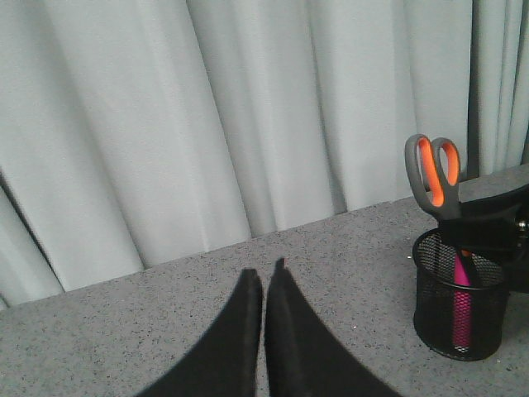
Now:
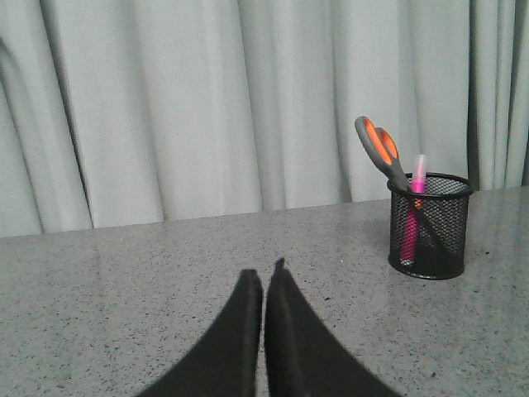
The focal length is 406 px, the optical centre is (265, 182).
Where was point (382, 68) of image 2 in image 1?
[375, 65]
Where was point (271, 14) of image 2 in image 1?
[233, 15]
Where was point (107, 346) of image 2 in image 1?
out of view
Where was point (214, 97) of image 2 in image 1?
[178, 134]
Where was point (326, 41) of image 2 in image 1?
[306, 39]
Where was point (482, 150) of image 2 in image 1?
[485, 132]
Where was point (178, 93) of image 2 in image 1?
[132, 125]
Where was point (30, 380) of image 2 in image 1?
out of view
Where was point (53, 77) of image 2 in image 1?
out of view
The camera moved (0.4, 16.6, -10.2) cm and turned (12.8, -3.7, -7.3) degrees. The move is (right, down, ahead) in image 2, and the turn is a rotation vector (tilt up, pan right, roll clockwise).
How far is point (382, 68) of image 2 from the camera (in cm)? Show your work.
Same point in image 1: (375, 65)
Lens distortion: small
Without the rotation = (375, 65) rotated by (-12.8, 3.7, 7.3) degrees = (408, 173)
Shift in y = 173 - 68 = 105 px
Pixels from centre = 173 - 182 = -9 px
Depth = (focal length · move down - pixels from centre · move ahead) / shift = (406 · 16.6 - (-9) · (-10.2)) / 105 = (6739.6 - 91.8) / 105 = 6647.8 / 105 = 63.3 cm
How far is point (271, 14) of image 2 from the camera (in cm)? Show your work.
Same point in image 1: (233, 15)
Lens distortion: small
Without the rotation = (233, 15) rotated by (-12.8, 3.7, 7.3) degrees = (275, 113)
Shift in y = 113 - 14 = 99 px
Pixels from centre = 113 - 182 = -69 px
Depth = (focal length · move down - pixels from centre · move ahead) / shift = (406 · 16.6 - (-69) · (-10.2)) / 99 = (6739.6 - 703.8) / 99 = 6035.8 / 99 = 61.0 cm
